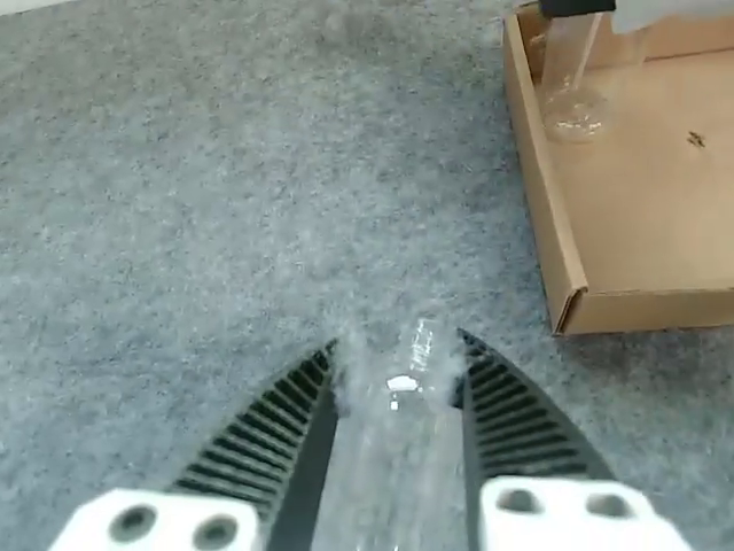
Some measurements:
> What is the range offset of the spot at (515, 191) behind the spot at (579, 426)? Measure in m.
0.052 meters
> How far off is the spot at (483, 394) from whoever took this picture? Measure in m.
0.108 meters
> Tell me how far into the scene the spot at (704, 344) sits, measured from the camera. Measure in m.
0.201 meters
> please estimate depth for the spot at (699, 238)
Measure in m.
0.219 meters
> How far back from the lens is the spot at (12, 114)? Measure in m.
0.325 meters
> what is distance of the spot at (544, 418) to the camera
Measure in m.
0.098 meters
